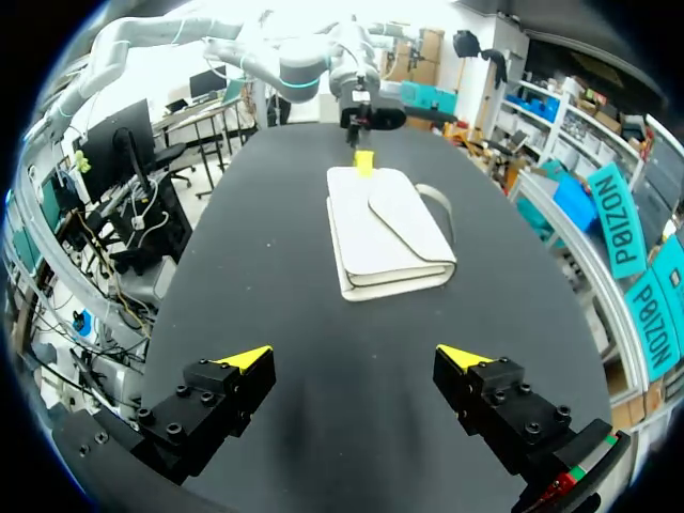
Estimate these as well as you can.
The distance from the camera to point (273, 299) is 9.6 inches.
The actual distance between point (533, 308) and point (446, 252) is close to 7.4 inches.
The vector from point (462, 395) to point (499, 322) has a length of 8.7 inches.
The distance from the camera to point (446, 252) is 9.5 inches.
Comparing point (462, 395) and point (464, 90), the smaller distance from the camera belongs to point (462, 395).
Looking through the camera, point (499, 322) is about 9.6 inches away.
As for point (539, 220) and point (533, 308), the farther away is point (539, 220).
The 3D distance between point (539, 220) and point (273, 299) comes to 86.1 inches.
